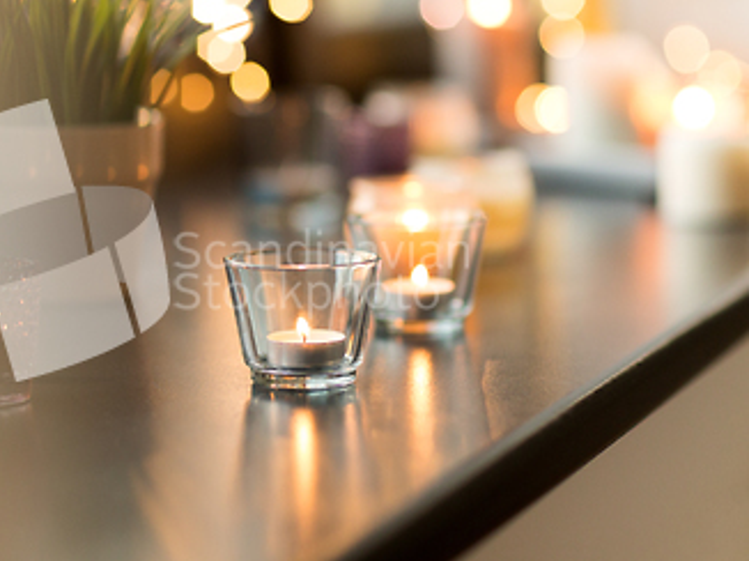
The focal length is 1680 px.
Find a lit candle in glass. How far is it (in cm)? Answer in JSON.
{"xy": [421, 265], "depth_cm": 97.2}
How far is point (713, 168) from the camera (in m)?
1.305
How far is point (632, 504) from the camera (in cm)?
87.2
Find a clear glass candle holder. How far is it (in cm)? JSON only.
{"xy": [302, 313], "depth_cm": 84.5}
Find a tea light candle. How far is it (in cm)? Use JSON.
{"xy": [306, 348], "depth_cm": 84.2}
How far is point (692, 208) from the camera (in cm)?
132.6
